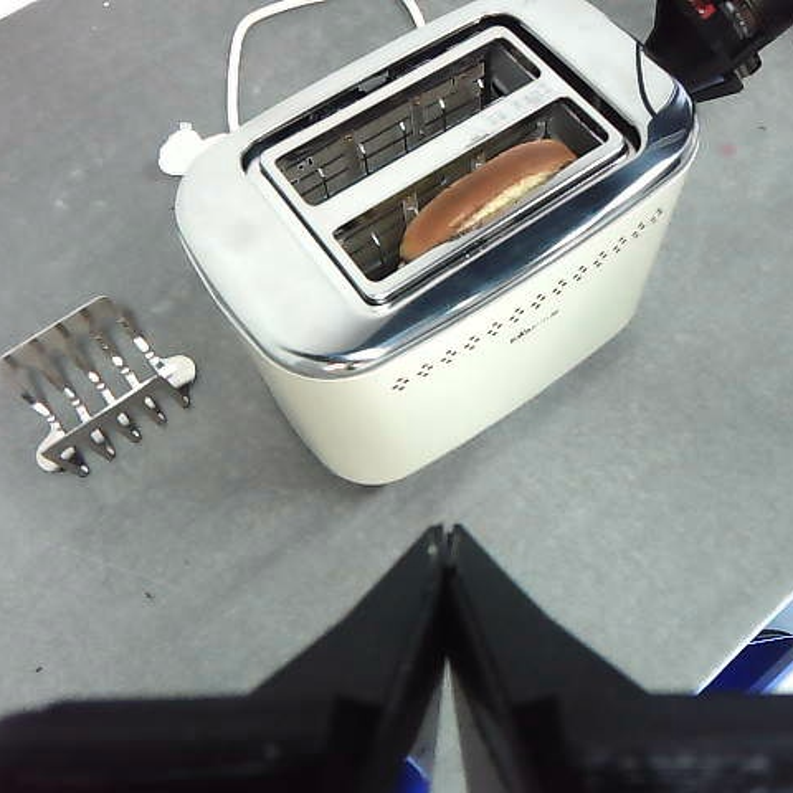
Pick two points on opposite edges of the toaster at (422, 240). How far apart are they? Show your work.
Real span ≈ 24.5 cm
Endpoints: (250, 346), (678, 85)
Span in the image = √((678 − 250)² + (346 − 85)²) = 501 px
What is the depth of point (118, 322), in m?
0.54
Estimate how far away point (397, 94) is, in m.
0.39
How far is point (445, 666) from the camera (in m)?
0.12
